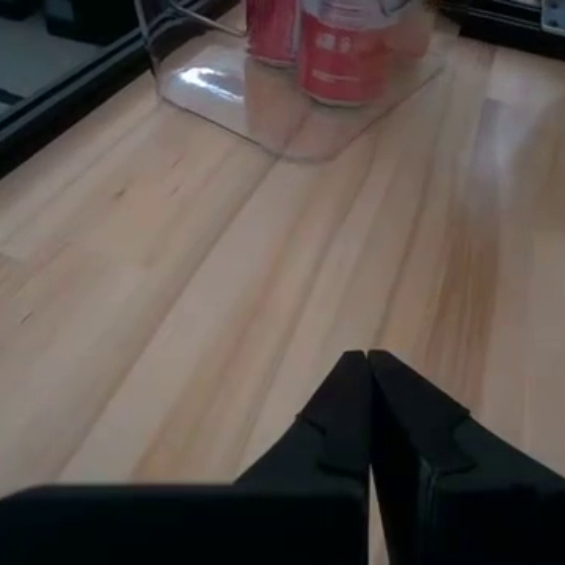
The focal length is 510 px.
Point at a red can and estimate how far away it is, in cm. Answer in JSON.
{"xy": [346, 52], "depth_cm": 36.7}
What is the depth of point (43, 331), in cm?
22.2
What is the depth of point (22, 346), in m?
0.216
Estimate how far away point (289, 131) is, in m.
0.349
